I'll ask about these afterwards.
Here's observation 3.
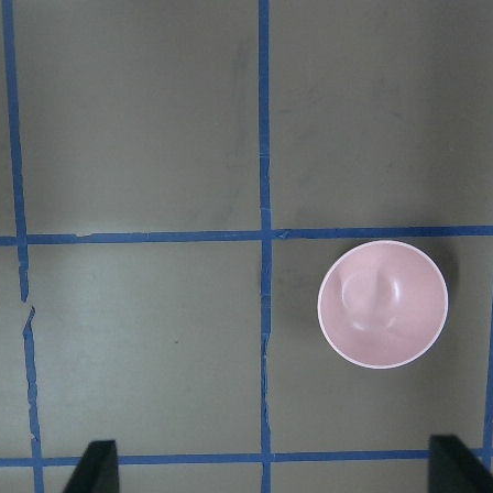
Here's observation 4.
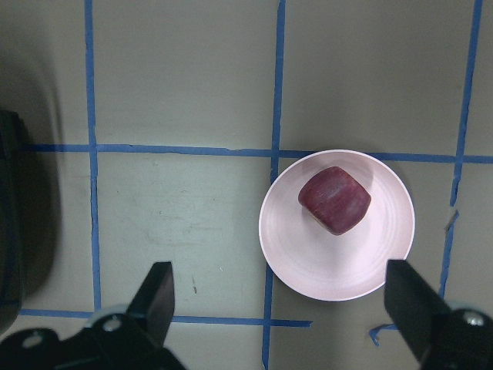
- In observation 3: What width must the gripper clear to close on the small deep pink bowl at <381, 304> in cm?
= 11.9
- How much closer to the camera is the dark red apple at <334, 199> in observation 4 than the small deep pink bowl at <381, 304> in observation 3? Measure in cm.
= 11.5
